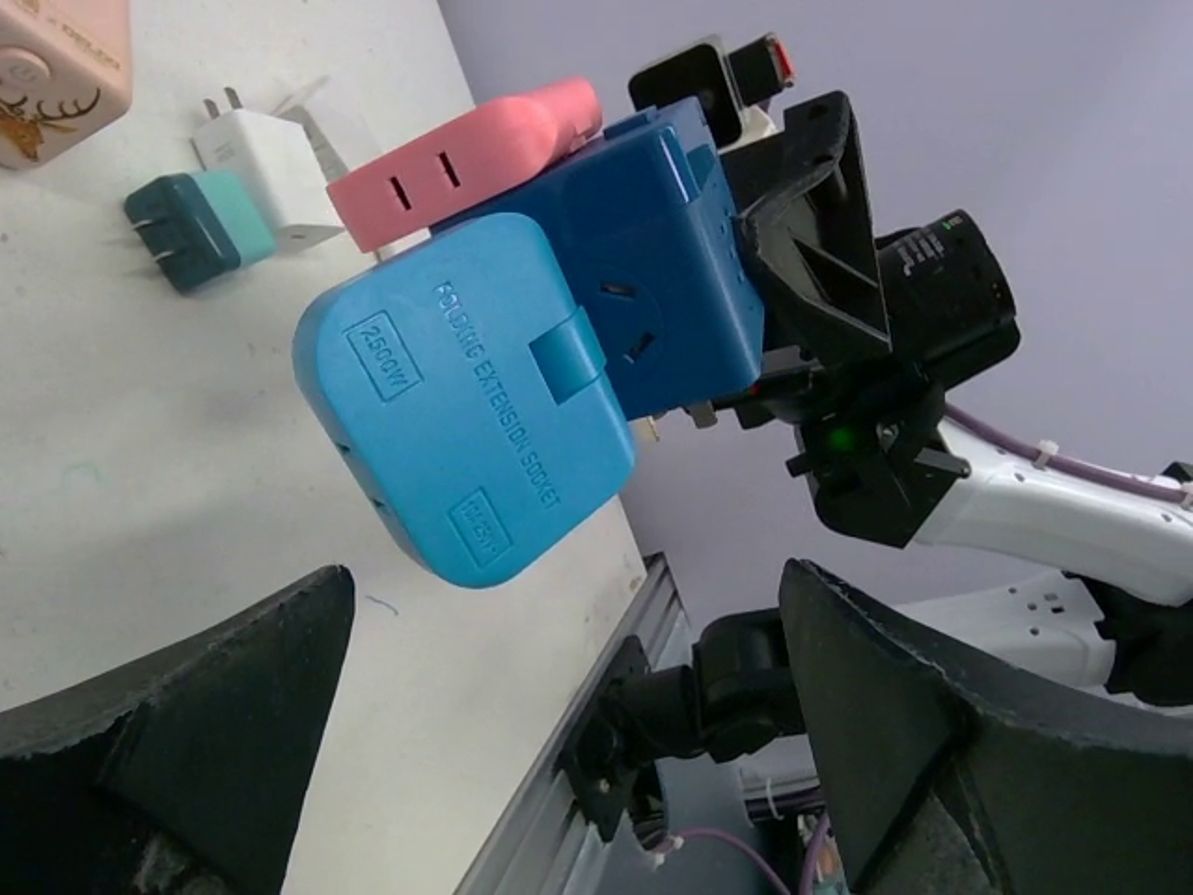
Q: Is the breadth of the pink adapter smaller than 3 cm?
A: Yes
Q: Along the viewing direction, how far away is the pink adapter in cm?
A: 14.8 cm
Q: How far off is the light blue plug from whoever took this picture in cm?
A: 13.5 cm
